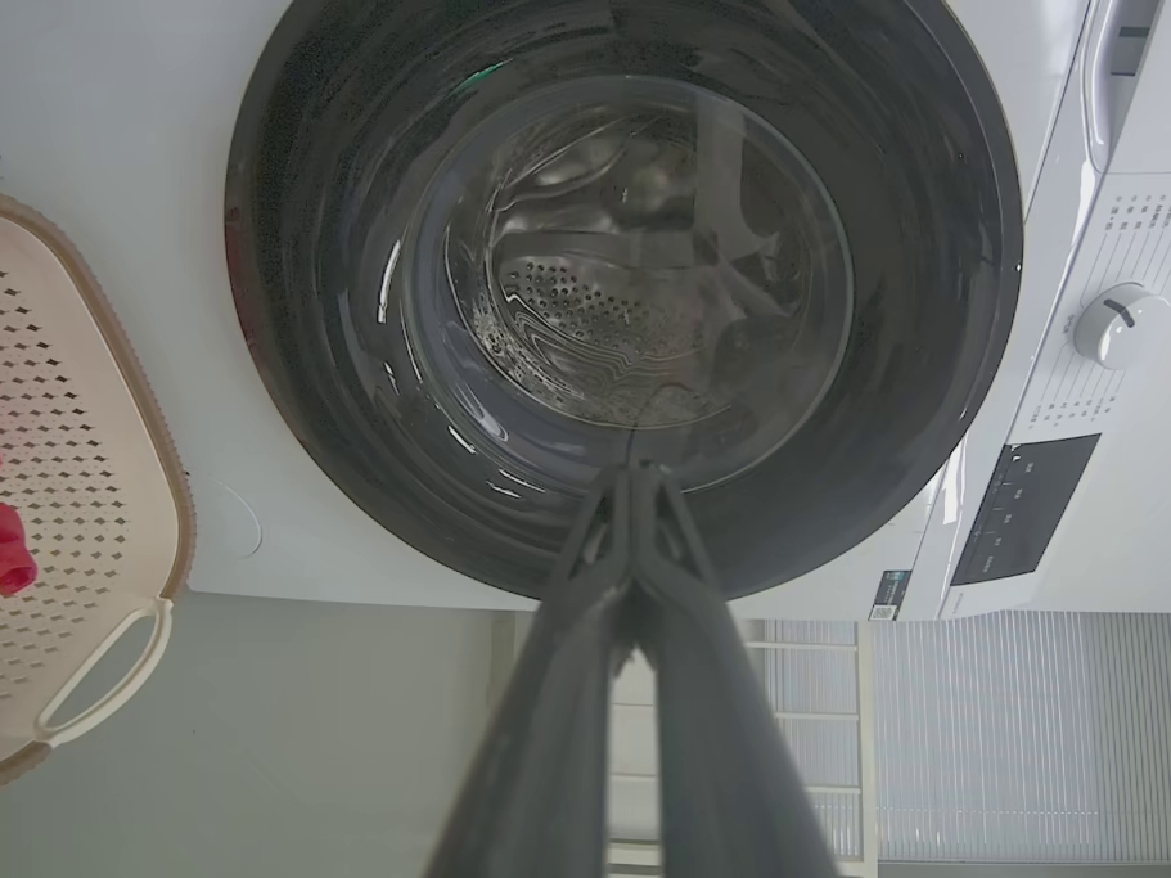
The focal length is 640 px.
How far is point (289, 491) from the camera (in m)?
0.549
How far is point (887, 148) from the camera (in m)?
0.357
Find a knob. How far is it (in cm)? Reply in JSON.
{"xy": [1115, 325], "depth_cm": 42.6}
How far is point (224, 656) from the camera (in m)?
0.737
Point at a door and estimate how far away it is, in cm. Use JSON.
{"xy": [342, 424], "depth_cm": 46.2}
